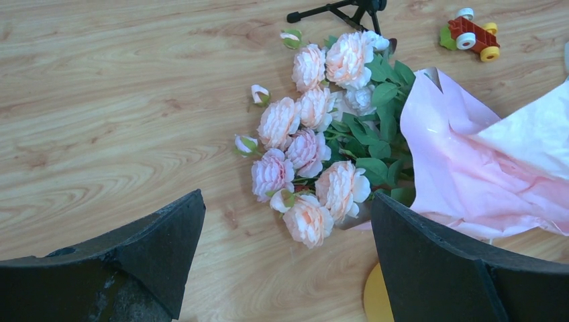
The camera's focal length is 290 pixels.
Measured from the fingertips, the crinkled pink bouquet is 23.9 centimeters away.
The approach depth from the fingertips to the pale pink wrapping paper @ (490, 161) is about 18.1 centimeters.
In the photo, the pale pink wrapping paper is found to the right of the gripper.
